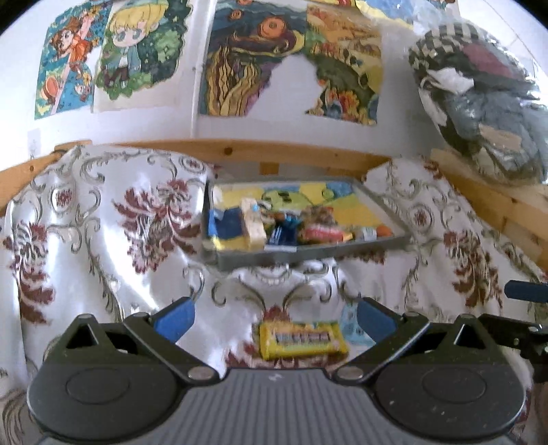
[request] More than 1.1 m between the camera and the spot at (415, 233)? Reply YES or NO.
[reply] NO
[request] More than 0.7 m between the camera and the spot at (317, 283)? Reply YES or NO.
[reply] NO
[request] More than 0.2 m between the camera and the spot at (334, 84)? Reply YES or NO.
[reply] YES
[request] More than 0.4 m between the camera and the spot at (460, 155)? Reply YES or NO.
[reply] YES
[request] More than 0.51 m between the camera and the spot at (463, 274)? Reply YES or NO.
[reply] NO
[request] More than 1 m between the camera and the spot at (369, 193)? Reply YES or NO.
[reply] NO
